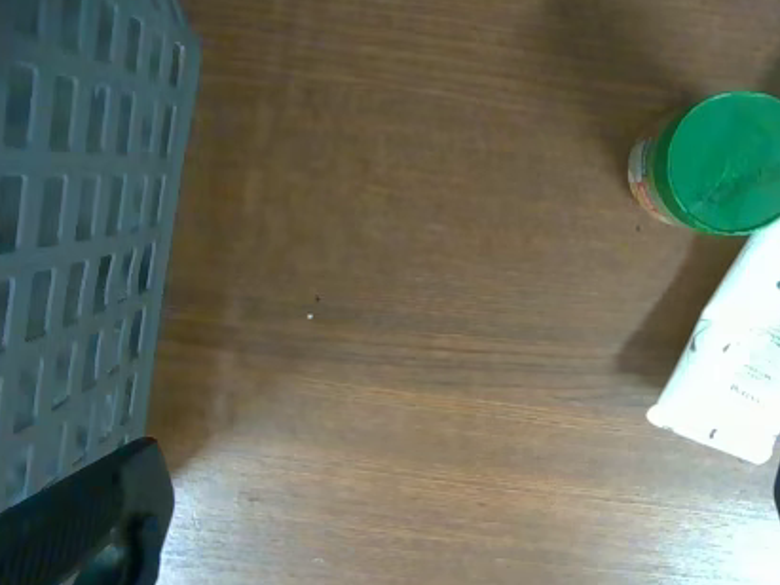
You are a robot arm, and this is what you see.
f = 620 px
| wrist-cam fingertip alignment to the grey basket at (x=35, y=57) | left by 15.4 cm; up by 3.9 cm |
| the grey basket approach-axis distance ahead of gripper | 14.9 cm |
